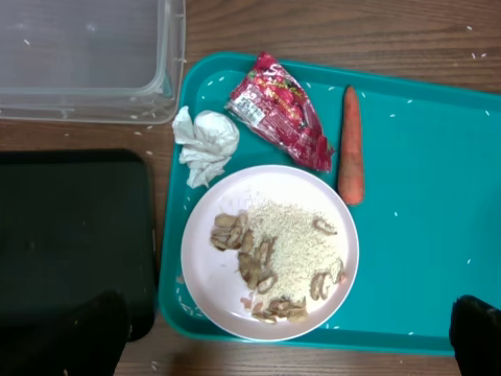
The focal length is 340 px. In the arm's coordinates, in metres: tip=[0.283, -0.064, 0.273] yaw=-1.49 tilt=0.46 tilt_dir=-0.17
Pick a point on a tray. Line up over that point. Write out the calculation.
Tray: pixel (451, 139)
Where the gripper would land: (258, 218)
Offset right in the image ≈ 0.223 m
Offset up in the image ≈ 0.091 m
Image right, in the arm's axes = (cos(yaw), sin(yaw)) = (cos(-1.49), sin(-1.49)) = (0.081, -0.997)
Image up, in the arm's axes = (-sin(yaw), cos(yaw)) = (0.997, 0.081)
Move = offset right × image right + offset up × image up = 0.223 × (0.081, -0.997) + 0.091 × (0.997, 0.081) = (0.109, -0.215) m
New position = tip + move = (0.283, -0.064) + (0.109, -0.215) = (0.392, -0.279) m
Length of the move = √(0.109² + (-0.215)²) = 0.241 m
Lined up already (within 0.02 m)? 0.241 ≥ 0.02, so no
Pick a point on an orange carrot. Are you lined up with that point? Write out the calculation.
Orange carrot: pixel (351, 163)
Where the gripper would land: (258, 218)
Offset right in the image ≈ 0.095 m
Offset up in the image ≈ 0.060 m
Image right, in the arm's axes = (cos(yaw), sin(yaw)) = (cos(-1.49), sin(-1.49)) = (0.081, -0.997)
Image up, in the arm's axes = (-sin(yaw), cos(yaw)) = (0.997, 0.081)
Move = offset right × image right + offset up × image up = 0.095 × (0.081, -0.997) + 0.060 × (0.997, 0.081) = (0.068, -0.090) m
New position = tip + move = (0.283, -0.064) + (0.068, -0.090) = (0.351, -0.154) m
Length of the move = √(0.068² + (-0.090)²) = 0.113 m
Lined up (within 0.02 m)? 0.113 ≥ 0.02, so no
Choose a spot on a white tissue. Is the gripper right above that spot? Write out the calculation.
White tissue: pixel (208, 137)
Where the gripper would land: (258, 218)
Offset right in the image ≈ -0.052 m
Offset up in the image ≈ 0.081 m
Image right, in the arm's axes = (cos(yaw), sin(yaw)) = (cos(-1.49), sin(-1.49)) = (0.081, -0.997)
Image up, in the arm's axes = (-sin(yaw), cos(yaw)) = (0.997, 0.081)
Move = offset right × image right + offset up × image up = -0.052 × (0.081, -0.997) + 0.081 × (0.997, 0.081) = (0.077, 0.058) m
New position = tip + move = (0.283, -0.064) + (0.077, 0.058) = (0.360, -0.006) m
Length of the move = √(0.077² + 0.058²) = 0.096 m
Lined up (within 0.02 m)? 0.096 ≥ 0.02, so no
